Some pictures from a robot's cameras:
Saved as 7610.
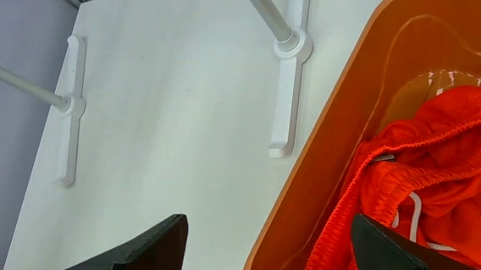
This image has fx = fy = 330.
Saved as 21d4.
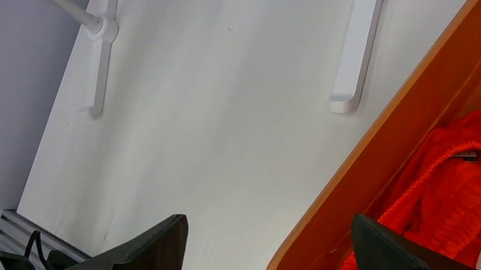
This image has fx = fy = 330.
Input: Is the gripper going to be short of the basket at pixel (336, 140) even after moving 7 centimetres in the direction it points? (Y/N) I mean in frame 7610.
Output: Y.
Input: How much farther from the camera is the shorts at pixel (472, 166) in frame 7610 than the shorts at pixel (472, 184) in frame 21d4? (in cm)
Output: 7 centimetres.
